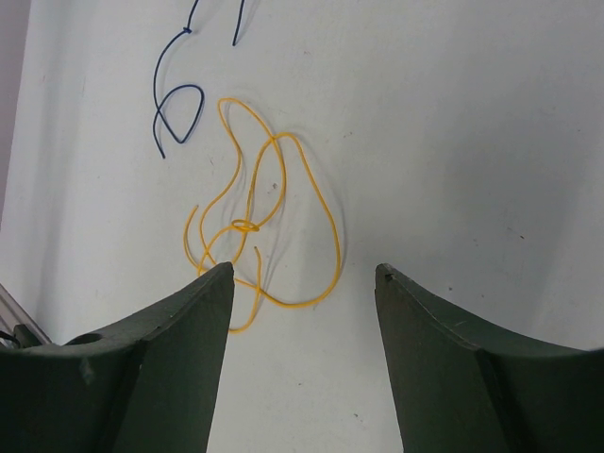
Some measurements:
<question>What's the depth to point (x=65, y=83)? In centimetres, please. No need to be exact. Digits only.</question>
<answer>47</answer>
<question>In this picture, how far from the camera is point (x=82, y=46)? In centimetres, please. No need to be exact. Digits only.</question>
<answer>44</answer>
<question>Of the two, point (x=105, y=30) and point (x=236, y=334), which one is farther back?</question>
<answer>point (x=105, y=30)</answer>
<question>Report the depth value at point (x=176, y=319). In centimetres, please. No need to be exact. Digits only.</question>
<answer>9</answer>
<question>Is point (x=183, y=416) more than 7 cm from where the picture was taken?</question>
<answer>yes</answer>
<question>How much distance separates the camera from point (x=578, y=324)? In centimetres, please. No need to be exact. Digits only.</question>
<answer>14</answer>
